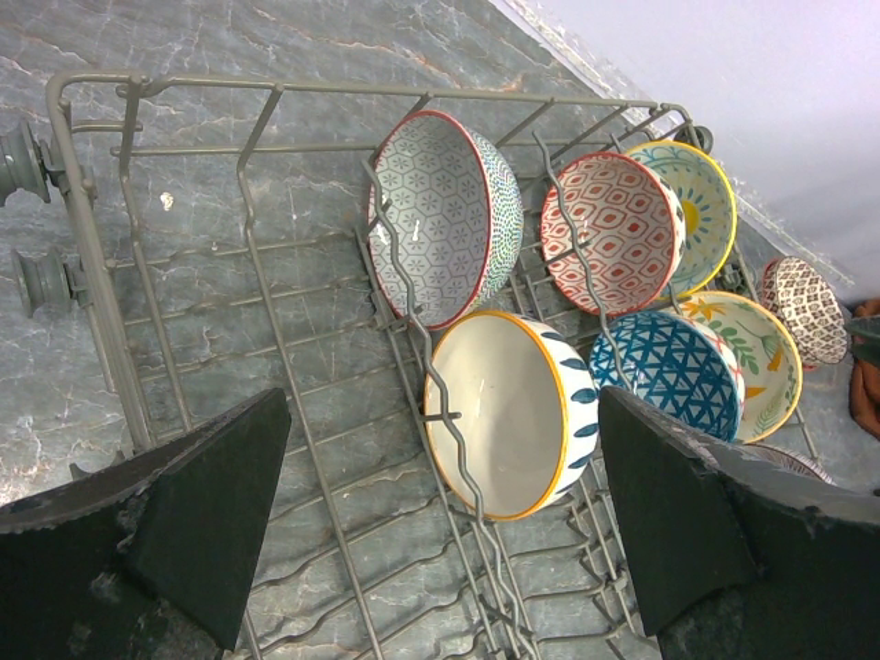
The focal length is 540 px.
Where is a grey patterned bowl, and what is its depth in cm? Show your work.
Pixel: (450, 189)
Endpoints: (425, 110), (482, 301)
Span in the image = sqrt((482 - 425)**2 + (301 - 110)**2) = 199 px
True span ~ 10.7 cm
Depth = focal length * true span / span in the image = 540 * 10.7 / 199 = 29.0 cm
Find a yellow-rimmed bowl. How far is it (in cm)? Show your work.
Pixel: (520, 385)
Endpoints: (494, 311), (554, 500)
Span in the image = sqrt((554 - 494)**2 + (500 - 311)**2) = 198 px
True span ~ 9.9 cm
Depth = focal length * true span / span in the image = 540 * 9.9 / 198 = 27.0 cm
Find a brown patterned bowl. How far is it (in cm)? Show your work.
Pixel: (795, 292)
Endpoints: (773, 262), (841, 360)
Span in the image = sqrt((841 - 773)**2 + (360 - 262)**2) = 119 px
True span ~ 11.4 cm
Depth = focal length * true span / span in the image = 540 * 11.4 / 119 = 51.7 cm
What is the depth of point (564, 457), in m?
0.251
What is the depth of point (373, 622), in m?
0.297
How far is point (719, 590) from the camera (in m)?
0.076
